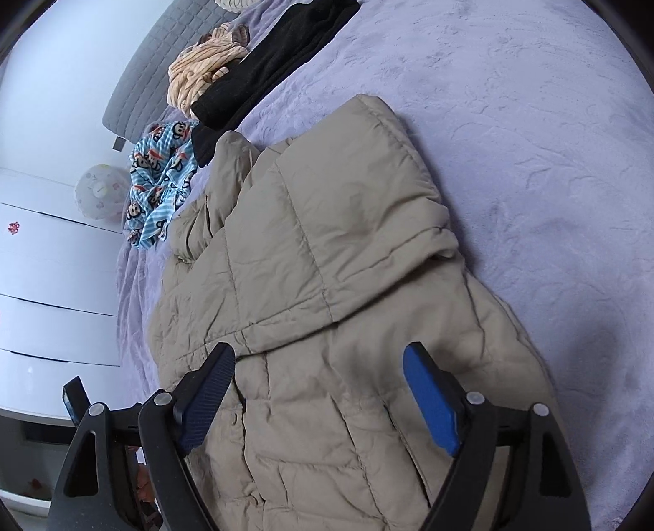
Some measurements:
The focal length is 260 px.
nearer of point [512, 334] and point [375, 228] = Point [512, 334]
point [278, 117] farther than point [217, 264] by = 7.3 centimeters
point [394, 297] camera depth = 14.5 centimeters
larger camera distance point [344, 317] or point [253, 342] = Point [253, 342]
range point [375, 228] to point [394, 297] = 4.5 centimeters
